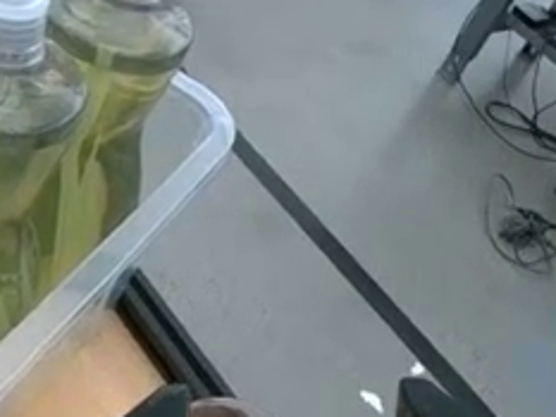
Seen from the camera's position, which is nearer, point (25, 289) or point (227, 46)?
point (25, 289)

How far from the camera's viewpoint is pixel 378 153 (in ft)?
7.700

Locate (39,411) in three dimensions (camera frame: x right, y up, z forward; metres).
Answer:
(-0.124, -0.105, 0.383)

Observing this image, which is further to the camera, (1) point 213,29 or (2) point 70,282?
(1) point 213,29

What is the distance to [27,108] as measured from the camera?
0.797 ft

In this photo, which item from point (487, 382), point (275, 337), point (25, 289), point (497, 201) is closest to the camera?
point (25, 289)

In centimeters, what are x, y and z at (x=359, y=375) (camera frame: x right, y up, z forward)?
(17.4, -36.6, 167.4)

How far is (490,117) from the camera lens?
2.787 metres

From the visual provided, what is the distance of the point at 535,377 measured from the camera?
1.913 meters

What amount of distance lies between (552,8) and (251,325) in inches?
72.45

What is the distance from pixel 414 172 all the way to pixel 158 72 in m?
2.096

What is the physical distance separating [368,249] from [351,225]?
8.5cm

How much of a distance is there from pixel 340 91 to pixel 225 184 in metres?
0.714

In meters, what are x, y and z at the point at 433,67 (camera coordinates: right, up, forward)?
(0.548, 0.497, 2.882)

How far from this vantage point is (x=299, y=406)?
1.544 meters

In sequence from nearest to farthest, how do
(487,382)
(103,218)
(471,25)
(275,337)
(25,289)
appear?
1. (25,289)
2. (103,218)
3. (275,337)
4. (487,382)
5. (471,25)

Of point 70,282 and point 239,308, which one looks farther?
point 239,308

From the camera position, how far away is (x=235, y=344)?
159.1 cm

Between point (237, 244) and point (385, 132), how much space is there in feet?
2.705

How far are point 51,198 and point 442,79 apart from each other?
2.687 m

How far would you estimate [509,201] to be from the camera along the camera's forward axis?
8.043ft

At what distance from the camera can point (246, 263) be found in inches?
70.28

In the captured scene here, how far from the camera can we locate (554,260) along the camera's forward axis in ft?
7.604
